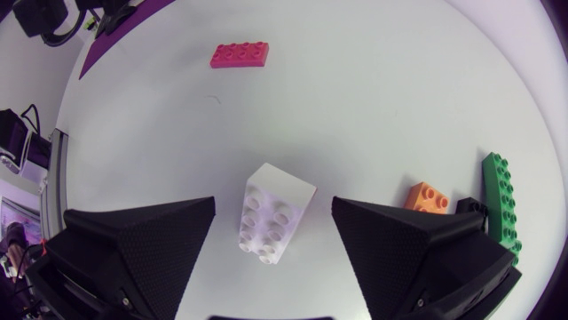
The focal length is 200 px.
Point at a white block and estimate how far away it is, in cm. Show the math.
Location: (279, 195)
Endpoints: (244, 201), (296, 228)
Apparent size = √((296 − 244)² + (228 − 201)²) = 59 px
Actual size ≈ 3.0 cm
Depth = focal length × actual size ÷ apparent size = 200 × 3.0 ÷ 59 = 10.2 cm
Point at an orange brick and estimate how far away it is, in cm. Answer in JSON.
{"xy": [427, 200], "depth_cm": 11.4}
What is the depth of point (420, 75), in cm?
17.5
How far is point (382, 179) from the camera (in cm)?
14.4
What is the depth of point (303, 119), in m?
0.173
